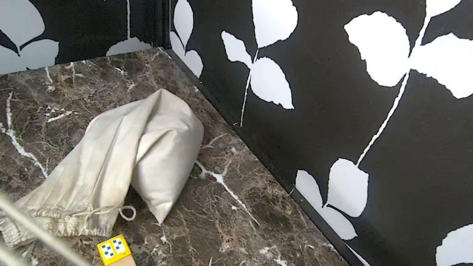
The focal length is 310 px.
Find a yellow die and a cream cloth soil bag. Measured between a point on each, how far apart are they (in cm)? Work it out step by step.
Yellow die: at (112, 249), depth ≈ 35.9 cm
Cream cloth soil bag: at (140, 144), depth ≈ 38.5 cm
Offset in the image plane ≈ 11.8 cm
Depth offset = 38.5 - 35.9 = 2.6 cm
Straight-line distance = √(offset in the image plane² + depth offset²) = √(11.8² + 2.6²) = 12.1 cm
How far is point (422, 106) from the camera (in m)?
0.343
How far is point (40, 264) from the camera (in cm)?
35.9
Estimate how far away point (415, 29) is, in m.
0.319
